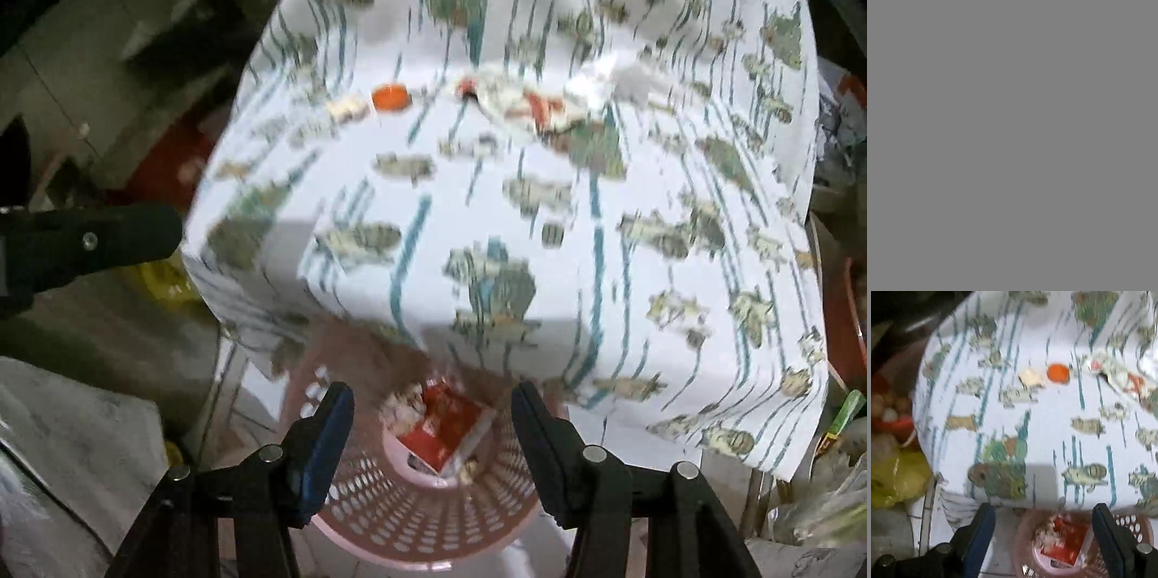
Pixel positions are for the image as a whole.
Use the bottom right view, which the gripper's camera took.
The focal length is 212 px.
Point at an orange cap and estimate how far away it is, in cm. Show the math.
Position in the image: (1059, 372)
Endpoints: (1046, 373), (1069, 373)
Size in the image = 1069 - 1046 = 23 px
Actual size ≈ 3.3 cm
Distance = focal length * actual size / size in the image = 212 * 3.3 / 23 = 30.4 cm
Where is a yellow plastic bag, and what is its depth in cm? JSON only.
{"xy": [891, 482], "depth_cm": 31.9}
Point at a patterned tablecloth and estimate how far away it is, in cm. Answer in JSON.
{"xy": [1080, 434], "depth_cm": 25.7}
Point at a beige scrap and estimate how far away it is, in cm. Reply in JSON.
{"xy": [1032, 377], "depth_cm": 28.4}
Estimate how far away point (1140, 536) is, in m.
0.35
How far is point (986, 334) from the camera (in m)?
0.28
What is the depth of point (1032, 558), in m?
0.47
